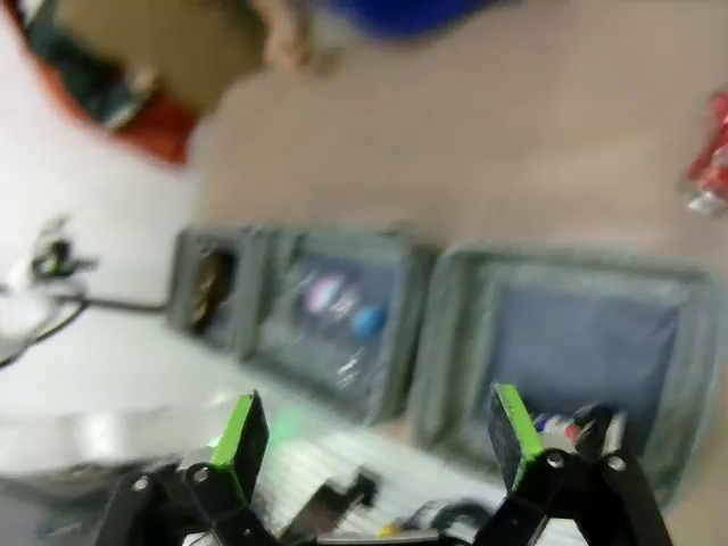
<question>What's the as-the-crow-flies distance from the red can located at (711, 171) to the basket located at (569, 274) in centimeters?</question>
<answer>Looks like 18.4 cm.</answer>
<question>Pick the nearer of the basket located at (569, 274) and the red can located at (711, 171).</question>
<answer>Looks like the red can.</answer>
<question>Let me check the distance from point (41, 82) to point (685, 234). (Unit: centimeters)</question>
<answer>Somewhere around 143.7 cm.</answer>
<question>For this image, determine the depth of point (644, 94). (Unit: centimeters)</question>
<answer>I'd say 35.1 cm.</answer>
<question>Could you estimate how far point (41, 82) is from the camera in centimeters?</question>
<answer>Maybe 82.2 cm.</answer>
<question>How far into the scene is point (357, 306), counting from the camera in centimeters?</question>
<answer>I'd estimate 54.7 cm.</answer>
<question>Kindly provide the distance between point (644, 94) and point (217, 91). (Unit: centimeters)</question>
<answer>It comes to 103.8 cm.</answer>
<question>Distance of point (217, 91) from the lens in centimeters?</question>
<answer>Its depth is about 102.6 cm.</answer>
